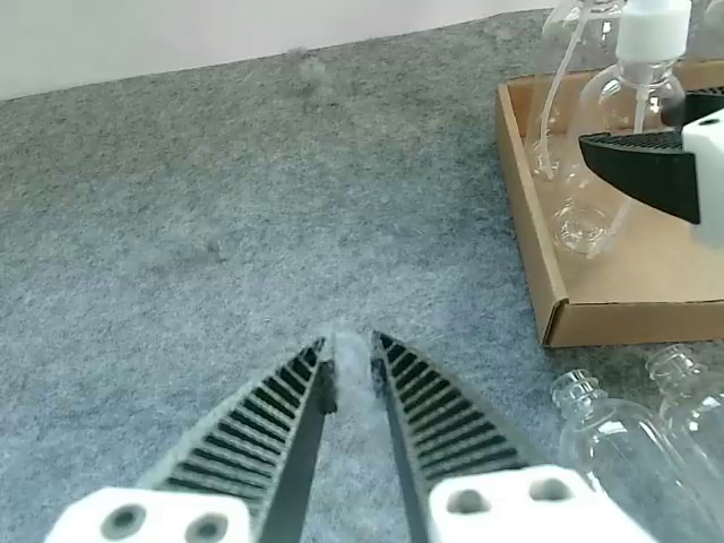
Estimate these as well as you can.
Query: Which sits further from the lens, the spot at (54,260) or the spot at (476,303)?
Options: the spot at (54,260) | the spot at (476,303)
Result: the spot at (54,260)
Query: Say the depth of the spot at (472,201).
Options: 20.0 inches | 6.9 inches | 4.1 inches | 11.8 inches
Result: 11.8 inches
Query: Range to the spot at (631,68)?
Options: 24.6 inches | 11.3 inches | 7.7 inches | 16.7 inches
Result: 7.7 inches
